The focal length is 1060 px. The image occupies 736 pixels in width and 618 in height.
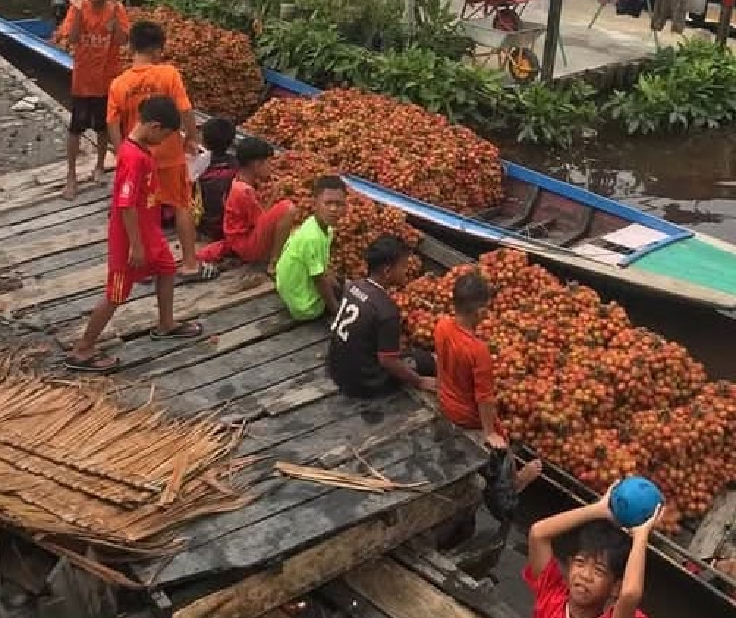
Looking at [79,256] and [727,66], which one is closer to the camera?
[79,256]

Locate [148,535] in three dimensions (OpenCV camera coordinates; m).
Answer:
(-0.98, 1.01, 4.75)

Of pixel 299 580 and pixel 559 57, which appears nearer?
pixel 299 580

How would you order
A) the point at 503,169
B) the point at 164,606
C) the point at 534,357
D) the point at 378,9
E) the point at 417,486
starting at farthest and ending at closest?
the point at 378,9 → the point at 503,169 → the point at 534,357 → the point at 417,486 → the point at 164,606

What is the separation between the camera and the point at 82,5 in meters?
8.75

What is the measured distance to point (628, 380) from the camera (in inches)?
268

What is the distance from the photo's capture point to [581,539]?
3.82m

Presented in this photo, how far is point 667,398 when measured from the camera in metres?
6.92

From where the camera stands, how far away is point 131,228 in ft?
19.2

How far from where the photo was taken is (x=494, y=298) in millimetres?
7594

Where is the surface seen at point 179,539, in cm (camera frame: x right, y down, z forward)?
(-86, 105, 487)

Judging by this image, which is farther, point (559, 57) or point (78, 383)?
point (559, 57)

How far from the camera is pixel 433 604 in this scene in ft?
16.9

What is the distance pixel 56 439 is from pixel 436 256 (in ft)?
12.7

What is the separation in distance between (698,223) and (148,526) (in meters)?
9.23

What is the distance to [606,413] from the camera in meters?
6.74

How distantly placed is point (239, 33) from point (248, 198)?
6.45 meters

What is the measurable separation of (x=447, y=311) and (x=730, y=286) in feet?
8.73

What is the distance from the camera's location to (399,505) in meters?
5.30

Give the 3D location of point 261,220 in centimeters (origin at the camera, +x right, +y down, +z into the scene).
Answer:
(-75, -62, 750)

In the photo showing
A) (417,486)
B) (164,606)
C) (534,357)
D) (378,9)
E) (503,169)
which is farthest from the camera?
(378,9)

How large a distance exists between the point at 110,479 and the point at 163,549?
45cm

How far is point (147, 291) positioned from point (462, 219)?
3186mm
